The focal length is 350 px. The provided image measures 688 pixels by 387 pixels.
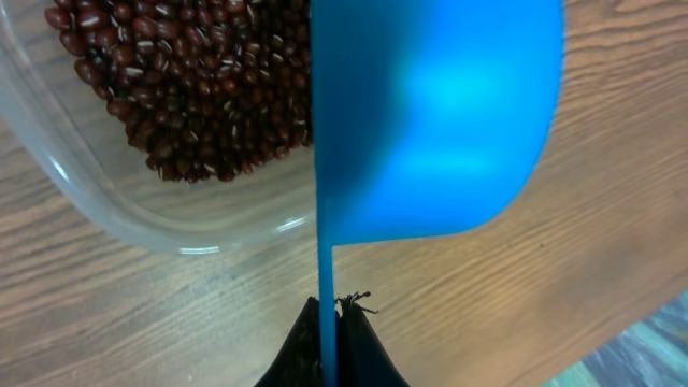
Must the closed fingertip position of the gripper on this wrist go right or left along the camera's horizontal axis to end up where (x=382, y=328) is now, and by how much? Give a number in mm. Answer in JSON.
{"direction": "right", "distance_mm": 34}

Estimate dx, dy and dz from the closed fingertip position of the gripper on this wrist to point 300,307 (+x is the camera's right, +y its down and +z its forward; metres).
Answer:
(-0.028, 0.046, 0.147)

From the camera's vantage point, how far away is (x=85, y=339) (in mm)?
190

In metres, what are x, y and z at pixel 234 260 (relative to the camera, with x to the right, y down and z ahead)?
(-0.063, 0.041, 0.208)

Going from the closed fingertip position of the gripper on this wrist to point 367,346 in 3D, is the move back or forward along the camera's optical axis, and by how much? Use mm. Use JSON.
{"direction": "back", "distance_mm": 28}

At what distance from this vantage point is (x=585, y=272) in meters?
0.377

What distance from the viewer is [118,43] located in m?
0.108

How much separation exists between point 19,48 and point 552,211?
367 mm

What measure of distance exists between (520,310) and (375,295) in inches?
7.35

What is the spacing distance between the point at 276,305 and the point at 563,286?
314 mm

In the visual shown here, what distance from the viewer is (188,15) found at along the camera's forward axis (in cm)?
11.7

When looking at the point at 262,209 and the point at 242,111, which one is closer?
the point at 242,111

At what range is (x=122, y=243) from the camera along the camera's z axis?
178 millimetres

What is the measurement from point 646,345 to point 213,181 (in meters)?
0.865

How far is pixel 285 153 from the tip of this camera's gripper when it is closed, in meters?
0.082

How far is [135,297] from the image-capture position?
0.631 ft

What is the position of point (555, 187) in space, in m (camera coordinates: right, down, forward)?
(0.185, -0.004, 0.299)

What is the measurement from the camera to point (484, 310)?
329mm

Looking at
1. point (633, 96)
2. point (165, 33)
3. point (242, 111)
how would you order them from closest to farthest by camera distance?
point (165, 33) < point (242, 111) < point (633, 96)

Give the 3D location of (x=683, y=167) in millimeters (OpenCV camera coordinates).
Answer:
(366, -27, 370)

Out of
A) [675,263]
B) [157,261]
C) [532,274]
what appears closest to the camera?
[157,261]

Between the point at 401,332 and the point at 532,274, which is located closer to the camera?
the point at 401,332

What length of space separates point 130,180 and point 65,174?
7.7 centimetres

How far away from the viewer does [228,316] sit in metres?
0.221

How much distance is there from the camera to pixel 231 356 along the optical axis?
23.4 centimetres

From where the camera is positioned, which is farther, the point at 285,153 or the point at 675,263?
the point at 675,263

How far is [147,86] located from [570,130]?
297 mm
